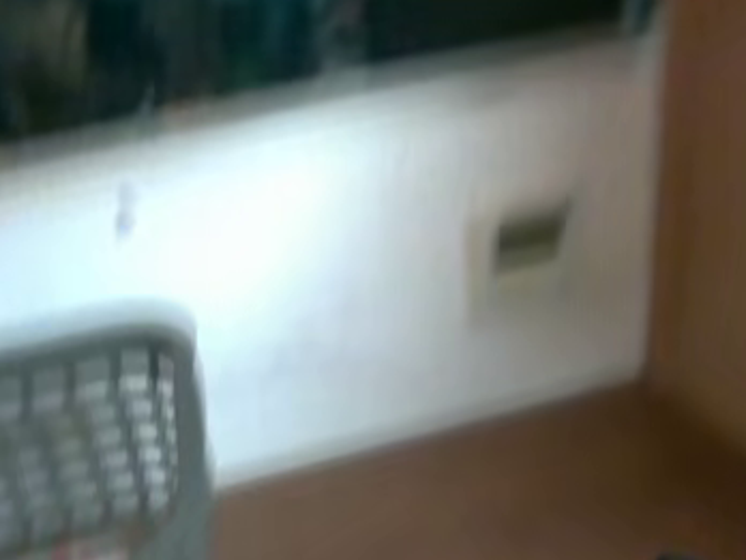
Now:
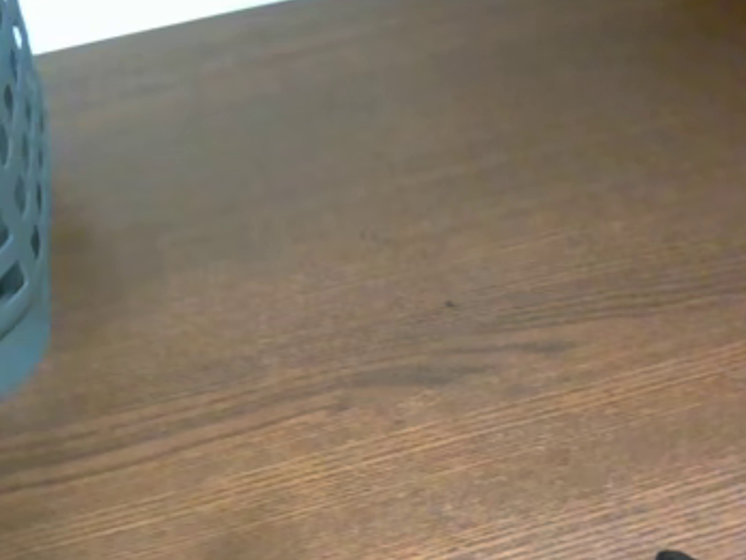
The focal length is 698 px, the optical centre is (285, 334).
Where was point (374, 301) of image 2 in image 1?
out of view
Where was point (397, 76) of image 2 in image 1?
[431, 536]
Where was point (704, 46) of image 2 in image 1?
[640, 517]
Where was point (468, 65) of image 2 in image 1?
[479, 527]
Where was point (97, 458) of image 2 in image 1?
out of view
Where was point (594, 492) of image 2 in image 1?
out of view
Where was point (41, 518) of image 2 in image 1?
out of view
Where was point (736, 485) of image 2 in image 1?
out of view
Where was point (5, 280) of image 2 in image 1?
out of view
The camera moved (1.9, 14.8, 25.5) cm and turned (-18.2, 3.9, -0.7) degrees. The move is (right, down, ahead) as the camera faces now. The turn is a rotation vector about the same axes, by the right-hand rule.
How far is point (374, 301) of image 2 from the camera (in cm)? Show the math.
Match in image 1: out of view, so can't triangulate
Depth by eye ≈ 32.1 cm
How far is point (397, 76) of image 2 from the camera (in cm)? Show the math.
Match in image 1: (431, 536)
Lens distortion: small
Without the rotation = (431, 536) rotated by (18.2, -3.9, 0.7) degrees = (376, 309)
Shift in y = 309 − 76 = 233 px
Pixels from centre = 309 − 334 = -25 px
Depth = (focal length × move down − pixels from centre × move ahead) / shift = (698 × 14.8 − (-25) × 25.5) / 233 = (10330.4 − (-637.5)) / 233 = 10967.9 / 233 = 47.1 cm
